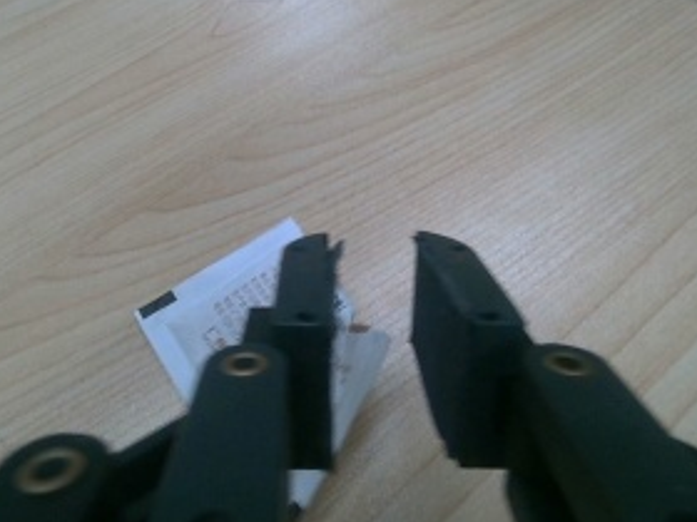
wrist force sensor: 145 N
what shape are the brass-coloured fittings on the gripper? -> They're round, like small rings.
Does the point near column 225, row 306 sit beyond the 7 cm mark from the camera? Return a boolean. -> True
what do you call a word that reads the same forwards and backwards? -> It's called a palindrome.
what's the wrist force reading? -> 145 N
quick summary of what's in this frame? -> A black two-fingered gripper is held over a light wood-grain surface with some white printed paper packaging lying on it.
